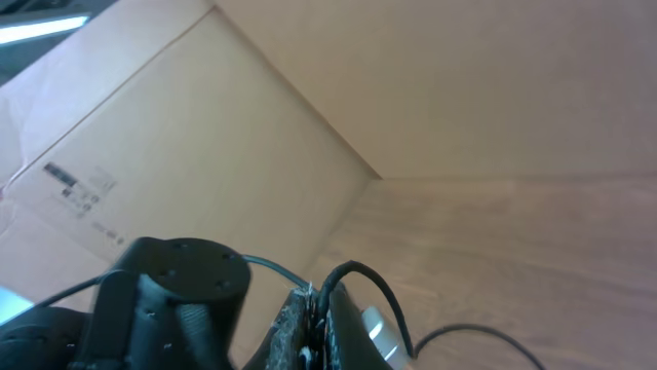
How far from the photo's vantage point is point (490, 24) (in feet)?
1.344

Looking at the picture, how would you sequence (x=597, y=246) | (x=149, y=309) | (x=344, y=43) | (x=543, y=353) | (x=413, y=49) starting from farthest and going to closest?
1. (x=344, y=43)
2. (x=413, y=49)
3. (x=597, y=246)
4. (x=543, y=353)
5. (x=149, y=309)

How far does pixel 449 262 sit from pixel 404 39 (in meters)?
0.389

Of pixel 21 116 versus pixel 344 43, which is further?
pixel 21 116

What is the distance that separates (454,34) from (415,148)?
0.315 meters

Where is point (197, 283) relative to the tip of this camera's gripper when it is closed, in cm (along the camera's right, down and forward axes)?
(-6.2, 1.4, 6.8)

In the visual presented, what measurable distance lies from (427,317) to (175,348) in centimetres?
48.9

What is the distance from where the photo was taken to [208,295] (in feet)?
0.515

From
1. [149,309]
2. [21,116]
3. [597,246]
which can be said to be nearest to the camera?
[149,309]

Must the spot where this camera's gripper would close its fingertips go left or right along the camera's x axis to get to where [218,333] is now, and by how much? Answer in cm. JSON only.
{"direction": "left", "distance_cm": 5.1}

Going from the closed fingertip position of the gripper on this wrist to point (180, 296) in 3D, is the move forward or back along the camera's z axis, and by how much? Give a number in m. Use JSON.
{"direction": "forward", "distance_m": 0.055}

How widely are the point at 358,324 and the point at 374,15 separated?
0.546 meters

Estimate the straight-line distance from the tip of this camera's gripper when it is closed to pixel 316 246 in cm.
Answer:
90.8

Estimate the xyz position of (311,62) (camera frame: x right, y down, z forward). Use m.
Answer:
(-0.031, -0.270, 0.742)

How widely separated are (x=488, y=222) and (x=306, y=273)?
21.45 inches

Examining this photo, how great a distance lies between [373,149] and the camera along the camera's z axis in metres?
0.876

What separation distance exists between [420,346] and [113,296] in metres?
0.490

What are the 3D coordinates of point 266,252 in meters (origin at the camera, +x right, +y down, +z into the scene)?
(-0.165, 0.193, 0.931)

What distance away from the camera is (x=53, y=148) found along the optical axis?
75.2 cm

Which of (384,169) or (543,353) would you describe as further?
(384,169)

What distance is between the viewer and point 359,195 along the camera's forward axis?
1049 millimetres

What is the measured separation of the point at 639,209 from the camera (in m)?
0.426

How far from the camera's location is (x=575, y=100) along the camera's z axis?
0.416m

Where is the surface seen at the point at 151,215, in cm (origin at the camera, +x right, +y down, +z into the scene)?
(-43.1, 7.9, 82.1)

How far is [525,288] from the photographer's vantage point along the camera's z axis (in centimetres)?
46.3

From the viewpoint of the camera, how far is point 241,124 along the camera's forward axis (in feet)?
2.990

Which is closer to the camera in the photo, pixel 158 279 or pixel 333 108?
pixel 158 279
